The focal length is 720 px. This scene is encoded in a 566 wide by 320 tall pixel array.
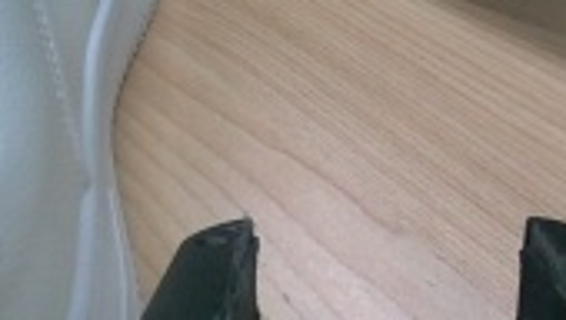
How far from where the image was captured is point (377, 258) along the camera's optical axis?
0.186 metres

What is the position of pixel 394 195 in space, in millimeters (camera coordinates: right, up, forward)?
(31, -10, 197)

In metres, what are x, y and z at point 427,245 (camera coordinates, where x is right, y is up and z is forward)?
(0.038, -0.022, 0.185)

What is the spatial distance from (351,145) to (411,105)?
0.073 feet

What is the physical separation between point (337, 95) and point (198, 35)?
0.059 m

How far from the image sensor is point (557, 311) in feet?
0.279

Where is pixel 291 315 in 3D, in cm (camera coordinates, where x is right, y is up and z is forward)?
(0.2, -3.9, 18.1)

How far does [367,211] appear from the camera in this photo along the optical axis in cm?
19.5

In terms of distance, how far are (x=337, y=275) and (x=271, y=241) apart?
2.2 cm

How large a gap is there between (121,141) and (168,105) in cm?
1.9

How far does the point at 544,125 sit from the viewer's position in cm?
20.1

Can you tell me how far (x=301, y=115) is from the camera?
8.72 inches

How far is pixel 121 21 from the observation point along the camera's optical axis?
0.763 feet

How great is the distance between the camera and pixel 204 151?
0.220 m

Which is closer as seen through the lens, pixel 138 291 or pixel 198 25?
pixel 138 291

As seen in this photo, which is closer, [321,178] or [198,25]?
[321,178]

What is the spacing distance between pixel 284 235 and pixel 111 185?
0.050m

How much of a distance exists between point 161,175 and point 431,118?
8.1 centimetres

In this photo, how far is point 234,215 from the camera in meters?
0.204

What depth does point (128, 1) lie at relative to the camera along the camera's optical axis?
238 mm
